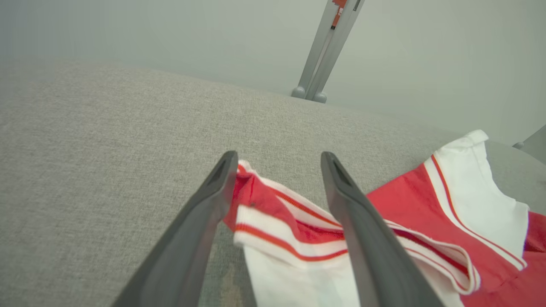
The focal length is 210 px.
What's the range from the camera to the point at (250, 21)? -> 51.1 cm
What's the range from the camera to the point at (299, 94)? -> 65.4 cm
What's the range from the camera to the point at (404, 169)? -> 25.3 cm
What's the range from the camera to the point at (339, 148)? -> 25.2 cm
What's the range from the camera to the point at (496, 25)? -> 51.2 cm
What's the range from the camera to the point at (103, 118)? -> 20.3 cm
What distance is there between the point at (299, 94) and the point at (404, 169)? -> 45.1 cm
